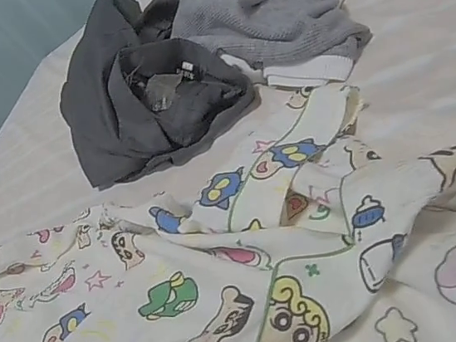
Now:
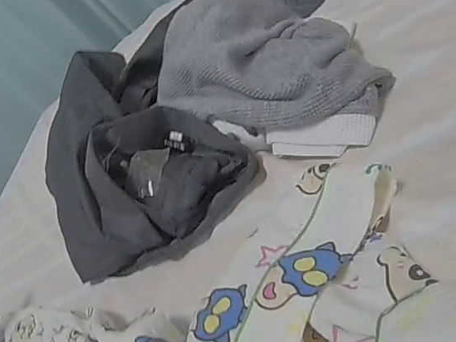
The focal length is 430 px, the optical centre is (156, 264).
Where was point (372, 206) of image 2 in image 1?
[343, 113]
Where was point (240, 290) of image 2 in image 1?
[237, 171]
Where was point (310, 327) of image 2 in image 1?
[291, 189]
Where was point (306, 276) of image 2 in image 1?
[291, 156]
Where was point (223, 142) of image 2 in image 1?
[227, 72]
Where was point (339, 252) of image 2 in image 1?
[316, 144]
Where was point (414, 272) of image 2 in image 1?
[371, 155]
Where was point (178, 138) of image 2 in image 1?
[189, 67]
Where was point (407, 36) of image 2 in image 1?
[386, 3]
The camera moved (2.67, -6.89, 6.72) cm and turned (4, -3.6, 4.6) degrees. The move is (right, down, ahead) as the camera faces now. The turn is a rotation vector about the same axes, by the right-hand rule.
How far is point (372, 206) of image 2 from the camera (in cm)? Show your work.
Match in image 1: (343, 113)
Lens distortion: too large to triangulate
Depth by eye ≈ 21.8 cm
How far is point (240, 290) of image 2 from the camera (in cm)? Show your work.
Match in image 1: (237, 171)
Lens distortion: small
With the camera's turn undone = (237, 171) rotated by (-4, 3.6, -4.6) degrees = (257, 194)
Shift in y = 194 - 290 = -96 px
Pixels from centre = 194 - 264 = -70 px
Depth = (focal length × move down - pixels from centre × move ahead) / shift = (430 × (-6.89) - (-70) × 6.72) / (-96) = (-2962.7 - (-470.4)) / (-96) = -2492.3 / (-96) = 26.0 cm
